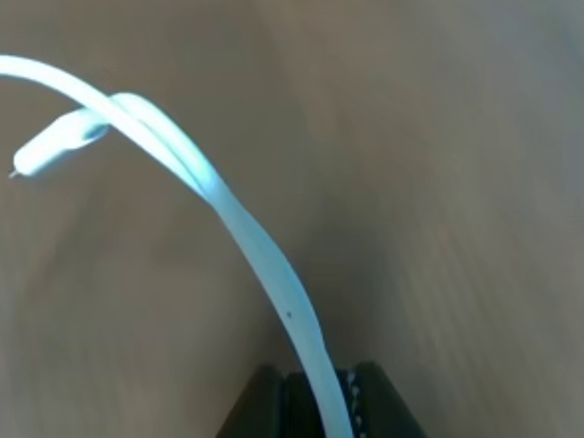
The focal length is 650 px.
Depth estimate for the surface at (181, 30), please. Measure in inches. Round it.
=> 11 in
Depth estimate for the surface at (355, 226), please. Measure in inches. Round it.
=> 12 in
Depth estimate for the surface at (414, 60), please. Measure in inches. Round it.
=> 14 in
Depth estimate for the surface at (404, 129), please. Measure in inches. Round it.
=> 13 in
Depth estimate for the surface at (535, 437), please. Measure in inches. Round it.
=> 12 in
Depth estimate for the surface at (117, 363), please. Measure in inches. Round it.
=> 9 in
